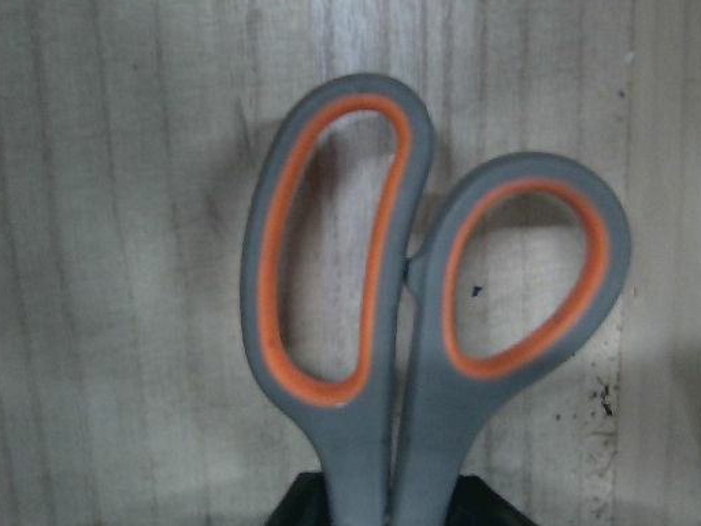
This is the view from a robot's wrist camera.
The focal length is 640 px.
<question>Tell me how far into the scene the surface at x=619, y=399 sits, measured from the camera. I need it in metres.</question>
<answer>0.165 metres.</answer>
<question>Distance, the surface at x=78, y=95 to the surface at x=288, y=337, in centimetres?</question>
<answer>7.3 centimetres.</answer>
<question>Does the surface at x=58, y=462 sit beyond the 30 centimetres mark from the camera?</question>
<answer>No.</answer>
